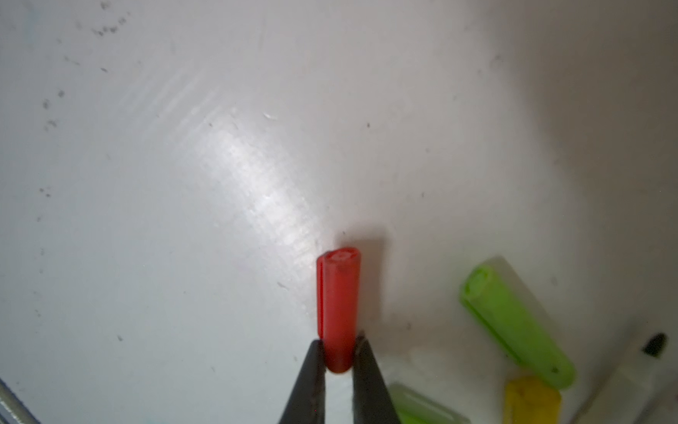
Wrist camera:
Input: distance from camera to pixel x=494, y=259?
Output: It's 3.3 inches away.
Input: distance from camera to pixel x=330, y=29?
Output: It's 2.9 inches away.
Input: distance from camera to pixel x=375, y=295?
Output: It's 3.7 inches away.
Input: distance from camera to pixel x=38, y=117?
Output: It's 4.0 inches away.
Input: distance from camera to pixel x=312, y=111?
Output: It's 3.2 inches away.
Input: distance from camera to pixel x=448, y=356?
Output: It's 3.7 inches away.
